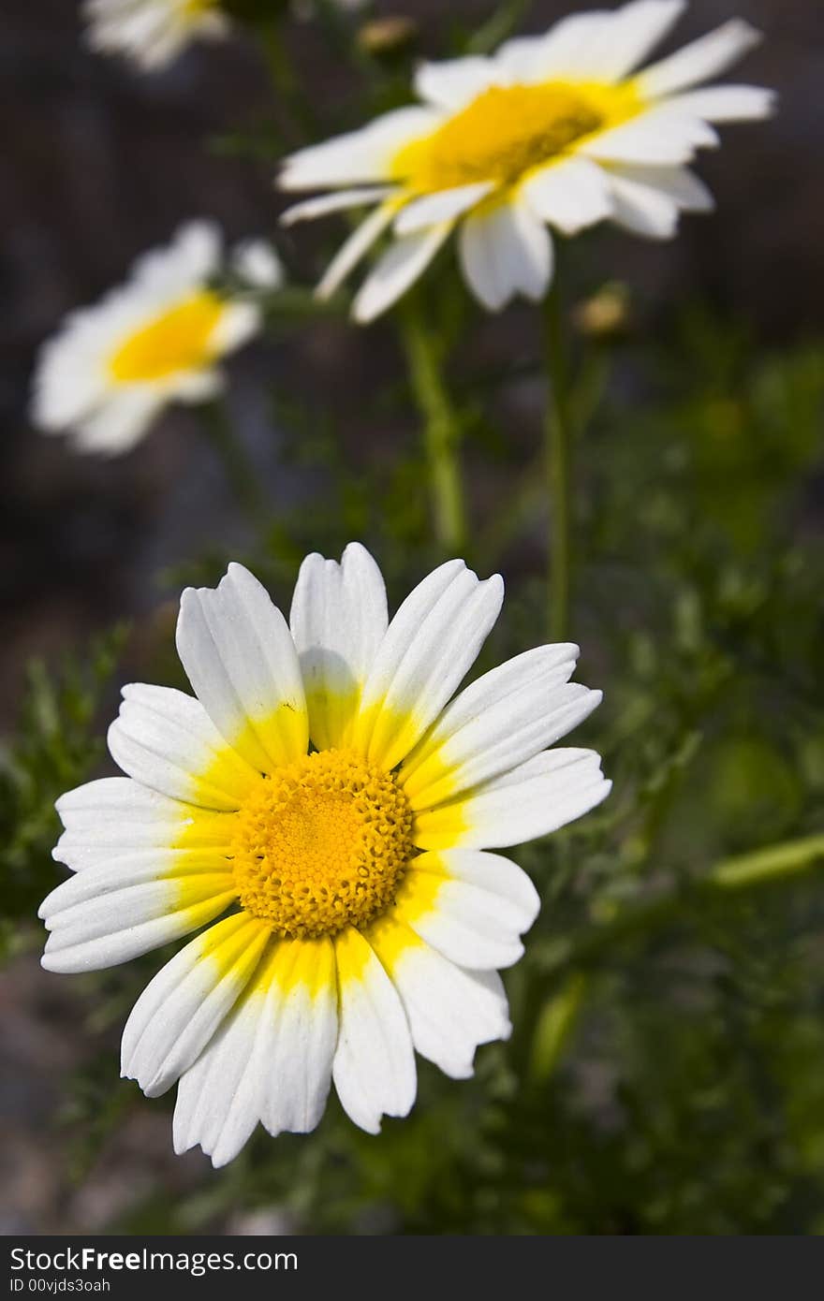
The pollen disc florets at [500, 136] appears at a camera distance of 19.7 cm.
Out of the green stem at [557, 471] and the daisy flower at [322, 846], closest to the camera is the daisy flower.
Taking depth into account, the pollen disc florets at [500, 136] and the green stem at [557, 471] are 3.2 cm apart.
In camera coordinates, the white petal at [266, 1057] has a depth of 15.7 cm.
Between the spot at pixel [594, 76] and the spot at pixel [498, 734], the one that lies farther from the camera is the spot at pixel [594, 76].
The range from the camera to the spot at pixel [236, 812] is 16.9 cm.
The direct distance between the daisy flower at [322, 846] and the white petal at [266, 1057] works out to 1.7 cm.
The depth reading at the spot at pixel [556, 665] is 15.7 cm.
